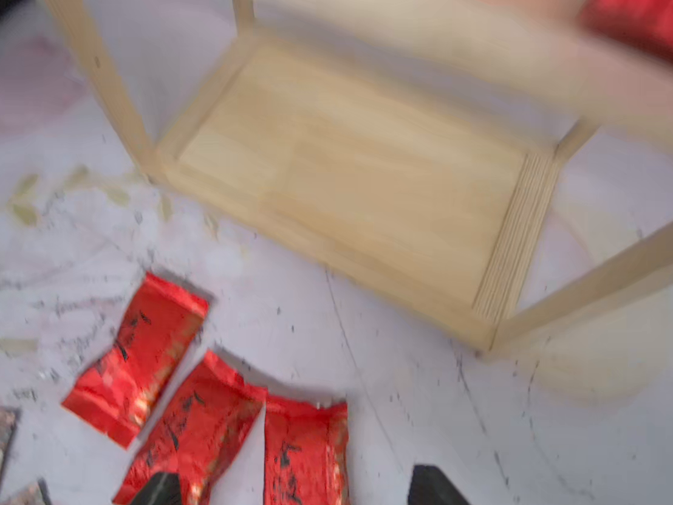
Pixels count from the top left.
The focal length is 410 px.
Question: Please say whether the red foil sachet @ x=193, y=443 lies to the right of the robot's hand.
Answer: nope

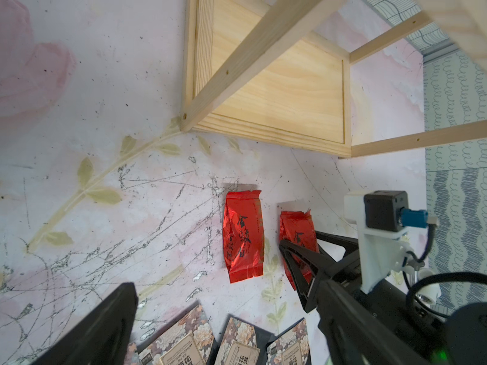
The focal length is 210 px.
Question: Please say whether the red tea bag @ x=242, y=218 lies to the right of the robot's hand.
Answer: yep

